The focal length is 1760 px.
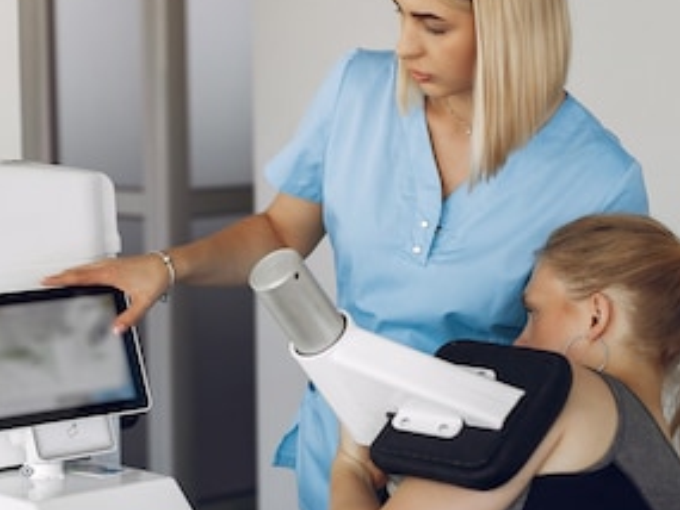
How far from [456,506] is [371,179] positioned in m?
0.77

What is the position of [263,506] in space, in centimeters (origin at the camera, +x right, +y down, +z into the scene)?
(-18, 60, 418)

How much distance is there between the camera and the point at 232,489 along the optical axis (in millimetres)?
5180

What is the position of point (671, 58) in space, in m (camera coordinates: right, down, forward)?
(0.63, -0.37, 3.41)

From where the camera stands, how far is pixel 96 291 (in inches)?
61.6

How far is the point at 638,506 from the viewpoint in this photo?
139 centimetres

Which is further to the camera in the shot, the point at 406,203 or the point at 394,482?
the point at 406,203

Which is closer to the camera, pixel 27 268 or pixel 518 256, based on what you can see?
pixel 27 268

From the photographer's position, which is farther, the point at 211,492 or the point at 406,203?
the point at 211,492

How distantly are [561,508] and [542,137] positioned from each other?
0.69 meters

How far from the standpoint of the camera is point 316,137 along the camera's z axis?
2.14 m

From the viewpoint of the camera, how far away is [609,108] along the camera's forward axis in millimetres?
3512

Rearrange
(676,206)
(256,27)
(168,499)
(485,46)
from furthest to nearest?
(256,27) > (676,206) > (485,46) > (168,499)

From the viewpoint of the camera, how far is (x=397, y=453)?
1279mm

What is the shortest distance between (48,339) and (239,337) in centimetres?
368

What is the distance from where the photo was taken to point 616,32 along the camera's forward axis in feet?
11.4

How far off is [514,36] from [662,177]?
1.63 meters

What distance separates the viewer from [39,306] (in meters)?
1.53

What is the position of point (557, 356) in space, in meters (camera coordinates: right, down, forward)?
(0.16, 0.08, 1.35)

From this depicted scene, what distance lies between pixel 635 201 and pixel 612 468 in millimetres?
662

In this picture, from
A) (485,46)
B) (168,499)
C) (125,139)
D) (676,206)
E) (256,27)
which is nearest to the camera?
(168,499)

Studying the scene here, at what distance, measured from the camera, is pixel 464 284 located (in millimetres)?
1971

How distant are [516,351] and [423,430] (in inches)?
4.5
